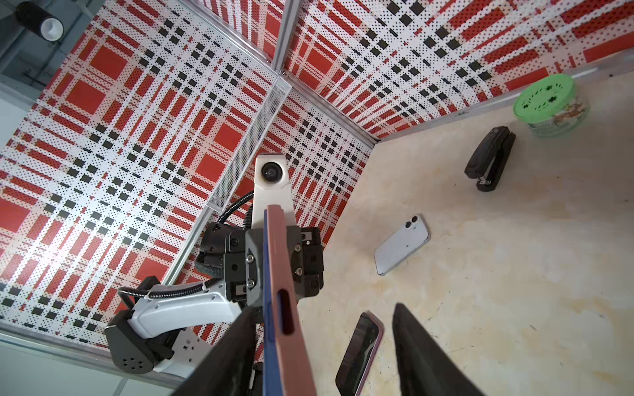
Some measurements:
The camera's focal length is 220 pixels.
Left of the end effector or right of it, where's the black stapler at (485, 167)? right
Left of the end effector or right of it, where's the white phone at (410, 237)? right
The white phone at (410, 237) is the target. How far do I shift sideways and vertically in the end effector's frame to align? right: 19.4 centimeters, down: 20.3 centimeters
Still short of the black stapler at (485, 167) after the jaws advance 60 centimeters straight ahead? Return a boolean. false
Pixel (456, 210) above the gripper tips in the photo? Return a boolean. true
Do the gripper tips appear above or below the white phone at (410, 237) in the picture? below
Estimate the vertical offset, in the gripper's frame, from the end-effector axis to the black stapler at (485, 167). down: 4.0 centimeters
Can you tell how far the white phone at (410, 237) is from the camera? 47.3 centimeters
